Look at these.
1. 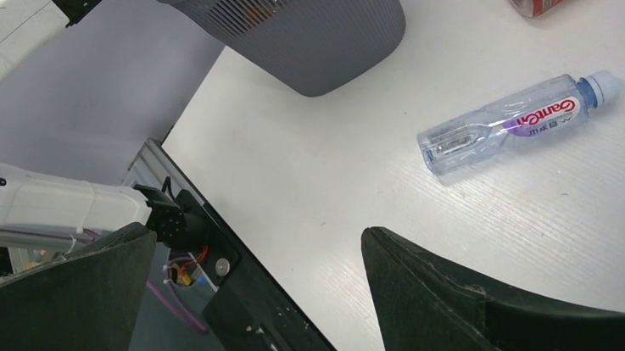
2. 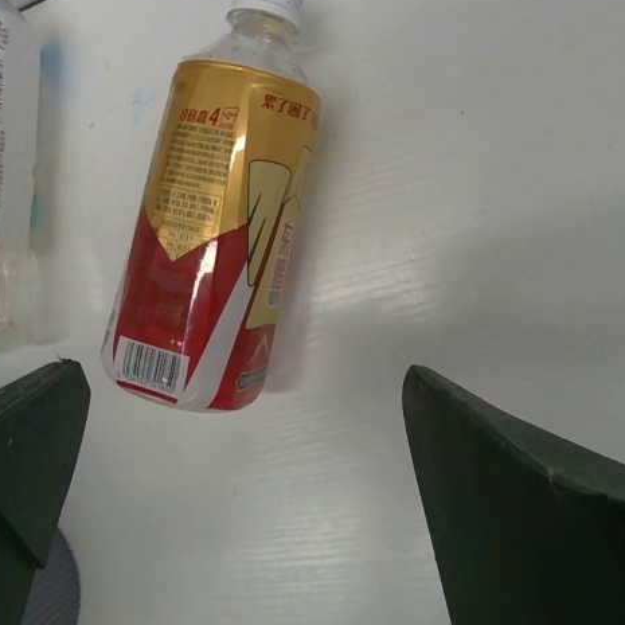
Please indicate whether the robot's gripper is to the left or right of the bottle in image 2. right
